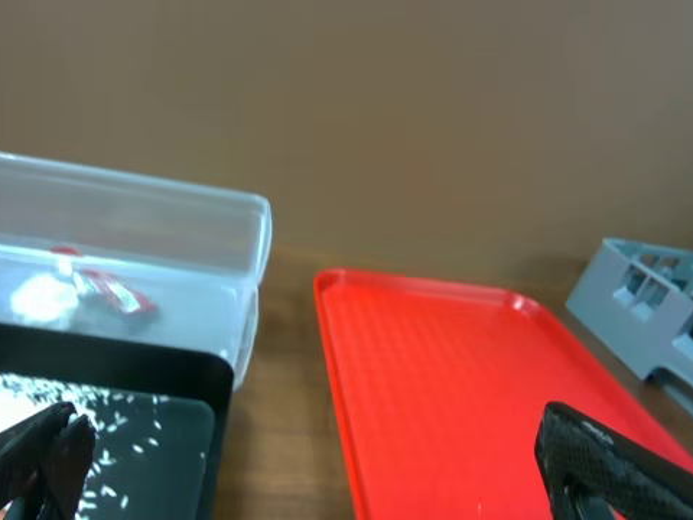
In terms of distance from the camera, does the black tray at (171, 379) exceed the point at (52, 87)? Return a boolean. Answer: False
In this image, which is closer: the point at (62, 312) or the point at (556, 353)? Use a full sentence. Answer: Weighing the point at (62, 312) against the point at (556, 353) for camera distance, the nearer is the point at (62, 312).
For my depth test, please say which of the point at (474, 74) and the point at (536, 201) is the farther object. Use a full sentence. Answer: Between the point at (536, 201) and the point at (474, 74), the one that lies farther from the camera is the point at (536, 201).
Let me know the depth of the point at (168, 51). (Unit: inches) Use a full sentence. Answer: Relative to the camera, the point at (168, 51) sits at a depth of 20.3 in.
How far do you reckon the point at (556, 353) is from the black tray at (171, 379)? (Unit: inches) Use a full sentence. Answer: From the point at (556, 353) to the black tray at (171, 379) it is 16.1 in.
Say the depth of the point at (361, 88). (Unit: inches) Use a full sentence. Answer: The range from the camera to the point at (361, 88) is 22.2 in.
